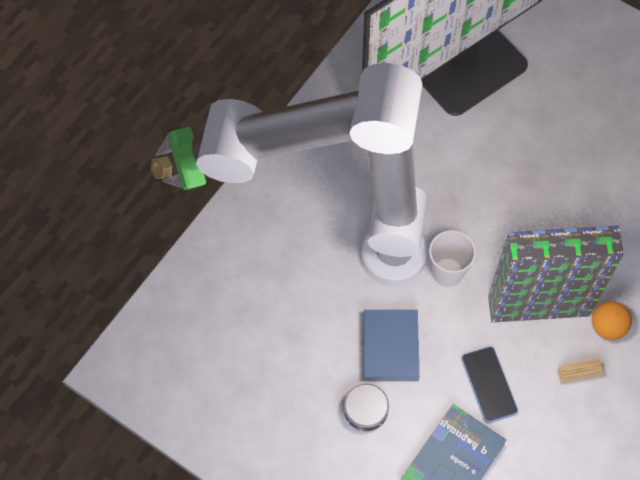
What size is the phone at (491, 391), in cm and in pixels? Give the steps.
Actual size: about 14.0 cm
Edge pixels: (476, 350), (502, 418)
Size in pixels = sqrt((502 - 476)^2 + (418 - 350)^2) = 73 px
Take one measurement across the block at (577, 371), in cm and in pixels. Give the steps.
Actual size: about 8.2 cm
Edge pixels: (558, 375), (601, 367)
Size in pixels = sqrt((601 - 558)^2 + (375 - 367)^2) = 44 px
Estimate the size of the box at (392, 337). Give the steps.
Actual size: about 13.9 cm
Edge pixels: (392, 310), (392, 380)
Size in pixels = 380 - 310 = 70 px
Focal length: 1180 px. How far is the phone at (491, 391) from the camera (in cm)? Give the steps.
Distance = focal length * actual size / size in pixels = 1180 * 14.0 / 73 = 226.3 cm
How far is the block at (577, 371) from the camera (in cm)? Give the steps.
Distance = focal length * actual size / size in pixels = 1180 * 8.2 / 44 = 219.9 cm
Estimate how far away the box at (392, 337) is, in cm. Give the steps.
Distance = focal length * actual size / size in pixels = 1180 * 13.9 / 70 = 234.3 cm
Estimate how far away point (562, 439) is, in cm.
219.6
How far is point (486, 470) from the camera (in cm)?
214.5
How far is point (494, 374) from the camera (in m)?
2.24
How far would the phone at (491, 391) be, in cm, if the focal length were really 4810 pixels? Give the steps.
Distance = focal length * actual size / size in pixels = 4810 * 14.0 / 73 = 922.5 cm
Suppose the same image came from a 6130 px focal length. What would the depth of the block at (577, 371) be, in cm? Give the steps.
Distance = focal length * actual size / size in pixels = 6130 * 8.2 / 44 = 1142.4 cm
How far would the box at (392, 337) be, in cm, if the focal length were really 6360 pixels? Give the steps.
Distance = focal length * actual size / size in pixels = 6360 * 13.9 / 70 = 1262.9 cm
